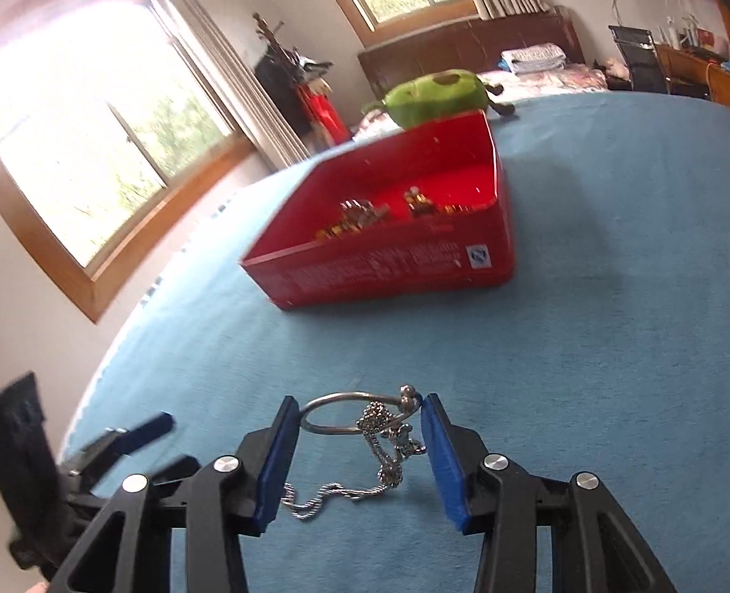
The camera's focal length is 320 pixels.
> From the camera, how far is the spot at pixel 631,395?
12.6 centimeters.
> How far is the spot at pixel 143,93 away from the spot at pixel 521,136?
203.7 centimeters.
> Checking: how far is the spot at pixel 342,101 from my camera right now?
251.9 centimeters.
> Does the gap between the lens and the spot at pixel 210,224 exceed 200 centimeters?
No.
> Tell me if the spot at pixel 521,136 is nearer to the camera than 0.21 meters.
No.
